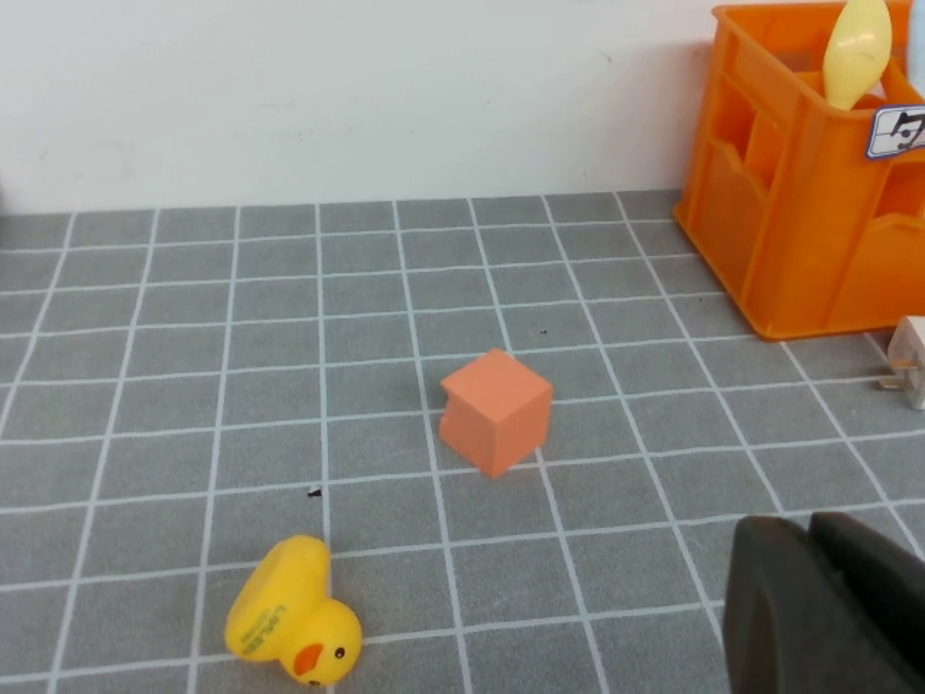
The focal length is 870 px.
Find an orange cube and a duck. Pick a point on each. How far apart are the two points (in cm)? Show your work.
Orange cube: pixel (495, 411), depth ~ 37.0 cm
Duck: pixel (294, 633), depth ~ 29.6 cm
Gap across the image ~ 10.0 cm
Depth gap = 37.0 - 29.6 = 7.4 cm
Straight-line distance = sqrt(gap across the image**2 + depth gap**2) = sqrt(10.0**2 + 7.4**2) = 12.4 cm
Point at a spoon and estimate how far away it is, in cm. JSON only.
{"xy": [857, 45], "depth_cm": 43.2}
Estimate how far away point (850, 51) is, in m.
0.433
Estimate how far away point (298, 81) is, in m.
0.512
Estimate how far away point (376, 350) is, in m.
0.455
